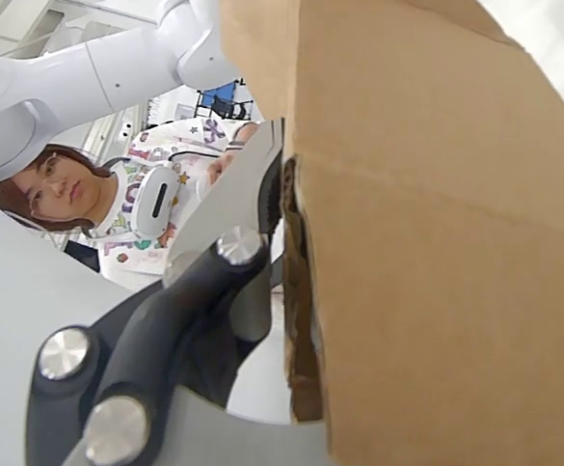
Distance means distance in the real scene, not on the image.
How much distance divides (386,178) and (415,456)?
0.035 metres

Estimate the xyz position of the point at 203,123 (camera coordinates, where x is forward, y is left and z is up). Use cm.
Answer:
(107.2, 18.7, 25.6)

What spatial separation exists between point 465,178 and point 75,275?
46.2 cm

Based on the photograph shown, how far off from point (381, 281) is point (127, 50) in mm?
541

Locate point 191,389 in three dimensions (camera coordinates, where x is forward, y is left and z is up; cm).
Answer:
(7.5, 1.3, -2.2)

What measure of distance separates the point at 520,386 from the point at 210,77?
1.775 feet

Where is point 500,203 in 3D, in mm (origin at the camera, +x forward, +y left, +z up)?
(73, -35, 4)

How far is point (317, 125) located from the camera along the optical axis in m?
0.071

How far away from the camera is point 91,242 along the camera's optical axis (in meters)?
1.061

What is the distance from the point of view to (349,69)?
0.261ft

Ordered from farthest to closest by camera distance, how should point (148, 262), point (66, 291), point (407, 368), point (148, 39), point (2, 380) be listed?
point (148, 262) > point (148, 39) > point (66, 291) > point (2, 380) > point (407, 368)

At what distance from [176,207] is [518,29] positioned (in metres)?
0.810

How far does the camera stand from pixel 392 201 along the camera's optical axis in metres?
0.068

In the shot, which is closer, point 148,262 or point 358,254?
point 358,254

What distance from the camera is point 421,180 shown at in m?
0.071

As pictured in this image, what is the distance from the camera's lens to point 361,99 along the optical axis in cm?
7.6

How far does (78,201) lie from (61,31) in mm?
5224

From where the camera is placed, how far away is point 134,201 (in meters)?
1.015

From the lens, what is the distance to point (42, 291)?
433mm

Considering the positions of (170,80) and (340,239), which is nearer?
(340,239)

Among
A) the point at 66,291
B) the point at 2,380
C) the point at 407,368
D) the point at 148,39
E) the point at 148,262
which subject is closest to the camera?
the point at 407,368

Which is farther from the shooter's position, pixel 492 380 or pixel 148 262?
pixel 148 262

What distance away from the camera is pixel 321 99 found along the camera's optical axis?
74mm
